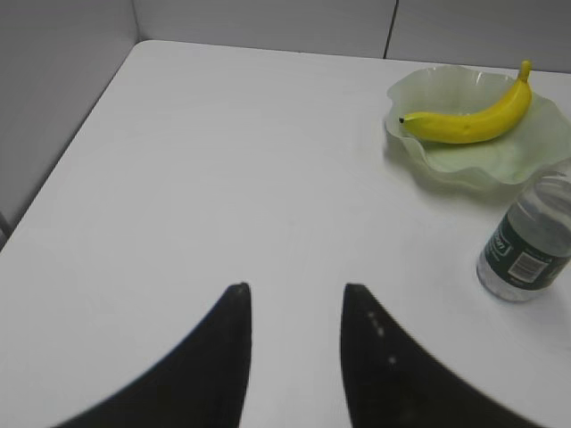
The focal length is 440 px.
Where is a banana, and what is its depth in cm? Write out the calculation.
Position in the image: (484, 125)
Edges: (422, 139), (530, 89)
Apparent span = √((530 - 422)² + (139 - 89)²) = 119 px
Real span ≈ 15.1 cm
Depth = focal length · real span / apparent span = 440 · 15.1 / 119 = 55.8 cm
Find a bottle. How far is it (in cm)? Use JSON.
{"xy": [526, 253], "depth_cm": 35.6}
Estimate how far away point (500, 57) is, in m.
0.695
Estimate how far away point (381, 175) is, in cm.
51.1
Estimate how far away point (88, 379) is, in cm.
33.9
